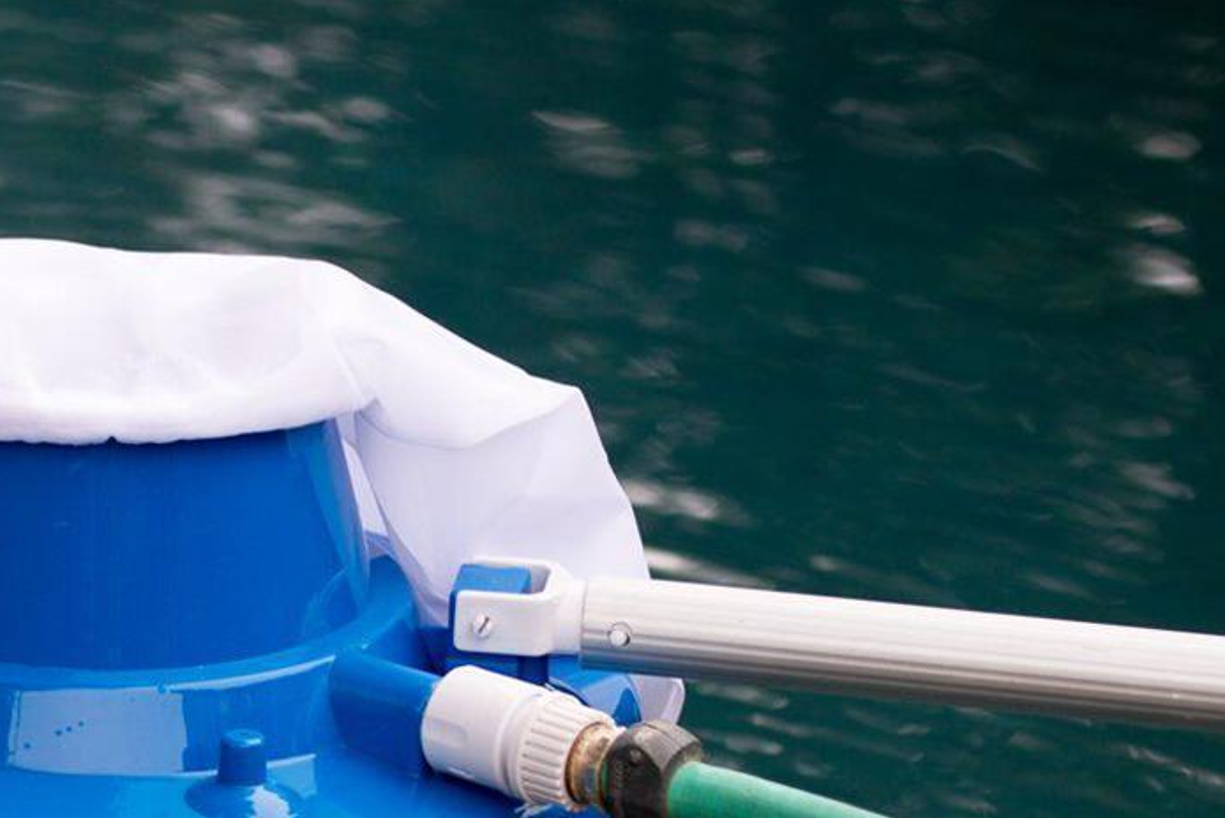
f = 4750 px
Compute the depth of the white hose coupling at [507, 735] in camera coordinates. Approximately 1.53 metres.
Compute the depth of the point at [288, 594] in camera coordinates. Approximately 1.58 metres.
Compute the depth of the blue plastic rim at [36, 696] in camera coordinates. Approximately 1.54 metres.
Compute the depth of the point at [832, 619] in camera coordinates. Approximately 1.53 metres.
Compute the depth of the point at [217, 622] in camera coordinates. Approximately 1.56 metres.
Compute the depth of the point at [27, 428] in camera coordinates. Approximately 1.53 metres.
If you measured straight from the point at [832, 619] to the white hose coupling at [507, 735] with a ruler, what would you get? Approximately 0.11 metres.
